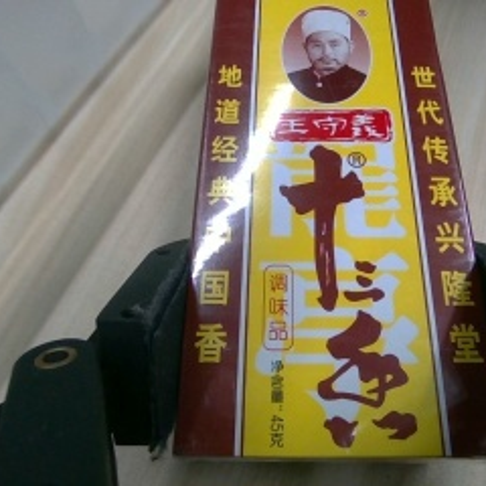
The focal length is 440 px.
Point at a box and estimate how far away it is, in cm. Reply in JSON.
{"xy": [339, 355], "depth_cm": 7.1}
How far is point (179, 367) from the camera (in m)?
0.07
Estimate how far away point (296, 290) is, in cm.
7.5
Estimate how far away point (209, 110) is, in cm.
9.1
